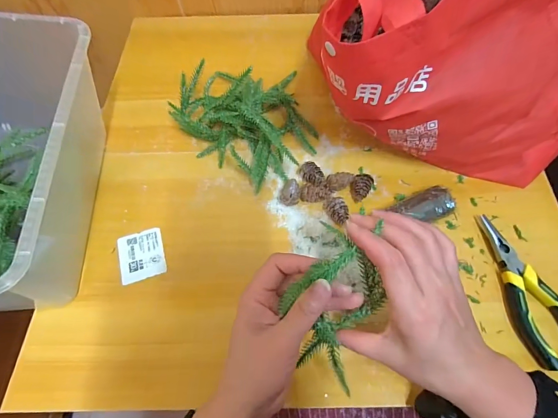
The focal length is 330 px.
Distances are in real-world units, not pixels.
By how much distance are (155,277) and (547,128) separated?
0.467 meters

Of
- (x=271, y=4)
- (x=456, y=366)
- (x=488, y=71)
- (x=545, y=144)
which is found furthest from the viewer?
(x=271, y=4)

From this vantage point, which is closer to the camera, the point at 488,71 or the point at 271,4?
the point at 488,71

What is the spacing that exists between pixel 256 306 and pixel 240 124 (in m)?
0.246

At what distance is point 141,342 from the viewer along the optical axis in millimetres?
337

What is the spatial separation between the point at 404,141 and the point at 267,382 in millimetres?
284

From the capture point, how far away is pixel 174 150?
0.450 meters

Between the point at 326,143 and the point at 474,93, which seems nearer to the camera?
the point at 474,93

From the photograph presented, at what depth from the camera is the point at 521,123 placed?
348 millimetres

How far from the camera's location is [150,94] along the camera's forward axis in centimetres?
52.4

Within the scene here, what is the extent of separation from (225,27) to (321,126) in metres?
0.290

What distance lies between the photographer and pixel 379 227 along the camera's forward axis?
0.233 meters

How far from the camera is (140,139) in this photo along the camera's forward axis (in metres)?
0.464

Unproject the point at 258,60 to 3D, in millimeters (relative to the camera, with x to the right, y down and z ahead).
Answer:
(-34, -244, 546)

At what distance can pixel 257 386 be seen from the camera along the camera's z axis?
21.9cm

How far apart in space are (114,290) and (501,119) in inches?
17.91

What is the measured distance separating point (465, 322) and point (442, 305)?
2.9 cm

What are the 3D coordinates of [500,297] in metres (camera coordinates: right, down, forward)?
(0.234, 0.094, 0.331)

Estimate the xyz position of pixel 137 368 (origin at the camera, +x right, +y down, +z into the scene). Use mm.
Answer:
(-140, 159, 328)

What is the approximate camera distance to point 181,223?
1.300 ft

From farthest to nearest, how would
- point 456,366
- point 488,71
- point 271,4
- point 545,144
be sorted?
1. point 271,4
2. point 545,144
3. point 488,71
4. point 456,366

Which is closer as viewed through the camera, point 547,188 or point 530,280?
point 530,280

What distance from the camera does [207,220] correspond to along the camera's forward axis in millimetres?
399
